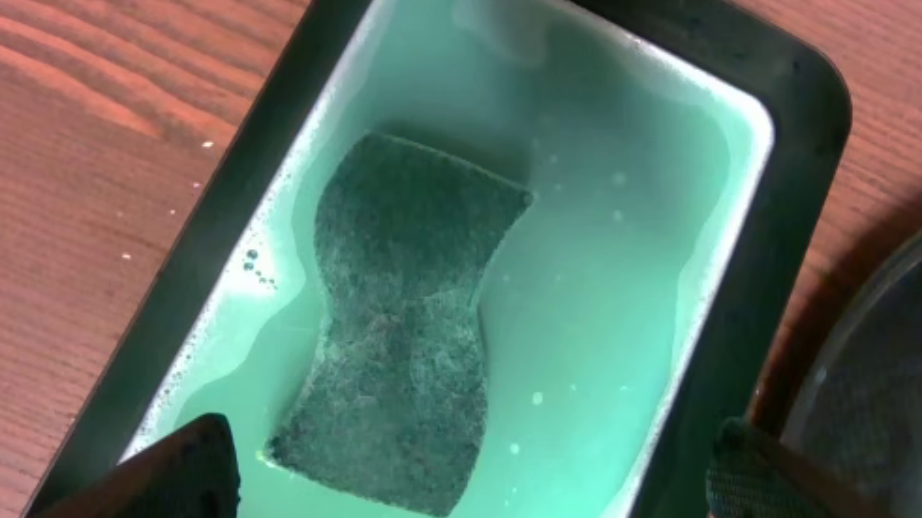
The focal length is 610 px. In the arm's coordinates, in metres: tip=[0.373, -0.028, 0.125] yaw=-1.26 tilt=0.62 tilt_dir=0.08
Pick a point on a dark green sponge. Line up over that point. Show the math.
Dark green sponge: pixel (404, 318)
Where the gripper would land: (418, 384)
Error right in the image ≈ -0.006 m
Error up in the image ≈ 0.022 m
Image right, in the arm's axes = (cos(yaw), sin(yaw)) = (cos(-1.26), sin(-1.26)) = (0.306, -0.952)
Image up, in the arm's axes = (-sin(yaw), cos(yaw)) = (0.952, 0.306)
Move = error right · image right + error up · image up = -0.006 · (0.306, -0.952) + 0.022 · (0.952, 0.306) = (0.019, 0.012) m
Goal = tip + move = (0.373, -0.028) + (0.019, 0.012) = (0.392, -0.016) m
Distance to move = √(0.019² + 0.012²) = 0.022 m
Lined up already (within 0.02 m)? 0.022 ≥ 0.02, so no
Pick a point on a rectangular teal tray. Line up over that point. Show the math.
Rectangular teal tray: pixel (733, 139)
Where the gripper would land: (418, 384)
Error right in the image ≈ 0.126 m
Error up in the image ≈ 0.095 m
Image right, in the arm's axes = (cos(yaw), sin(yaw)) = (cos(-1.26), sin(-1.26)) = (0.306, -0.952)
Image up, in the arm's axes = (-sin(yaw), cos(yaw)) = (0.952, 0.306)
Move = error right · image right + error up · image up = 0.126 · (0.306, -0.952) + 0.095 · (0.952, 0.306) = (0.129, -0.091) m
Goal = tip + move = (0.373, -0.028) + (0.129, -0.091) = (0.502, -0.119) m
Distance to move = √(0.129² + (-0.091)²) = 0.158 m
Lined up already (within 0.02 m)? 0.158 ≥ 0.02, so no
